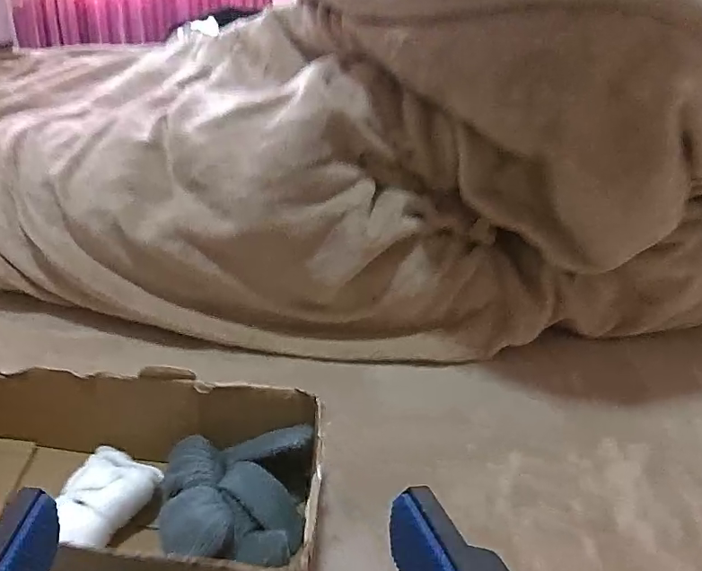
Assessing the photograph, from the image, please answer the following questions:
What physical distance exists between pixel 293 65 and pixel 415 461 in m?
0.431

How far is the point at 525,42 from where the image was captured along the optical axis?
322 millimetres

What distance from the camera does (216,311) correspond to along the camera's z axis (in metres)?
0.455

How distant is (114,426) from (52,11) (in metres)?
2.856

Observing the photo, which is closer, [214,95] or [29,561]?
[29,561]

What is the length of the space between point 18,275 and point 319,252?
0.302m

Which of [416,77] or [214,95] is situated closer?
[416,77]

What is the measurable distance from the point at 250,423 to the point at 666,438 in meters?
0.339

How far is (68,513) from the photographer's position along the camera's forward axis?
0.258 meters

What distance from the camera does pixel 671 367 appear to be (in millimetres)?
481

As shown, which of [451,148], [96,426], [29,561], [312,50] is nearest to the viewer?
[29,561]

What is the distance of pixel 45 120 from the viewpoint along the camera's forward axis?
1.700ft

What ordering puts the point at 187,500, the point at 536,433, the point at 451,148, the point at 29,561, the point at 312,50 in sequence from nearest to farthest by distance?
the point at 29,561 < the point at 187,500 < the point at 536,433 < the point at 451,148 < the point at 312,50

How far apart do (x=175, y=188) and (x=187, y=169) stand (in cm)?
2.0

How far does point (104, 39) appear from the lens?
2.438 metres

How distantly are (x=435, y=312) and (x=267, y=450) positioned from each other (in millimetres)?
214

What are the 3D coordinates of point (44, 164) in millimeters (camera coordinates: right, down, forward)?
(-289, -125, 469)

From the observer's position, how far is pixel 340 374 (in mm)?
444

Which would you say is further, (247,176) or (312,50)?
(312,50)

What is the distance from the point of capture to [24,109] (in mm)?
568

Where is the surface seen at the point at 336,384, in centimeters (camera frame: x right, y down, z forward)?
(-1.1, 7.8, 43.4)

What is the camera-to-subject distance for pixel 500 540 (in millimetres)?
311

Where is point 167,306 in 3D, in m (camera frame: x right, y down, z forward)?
(-0.157, 0.017, 0.456)
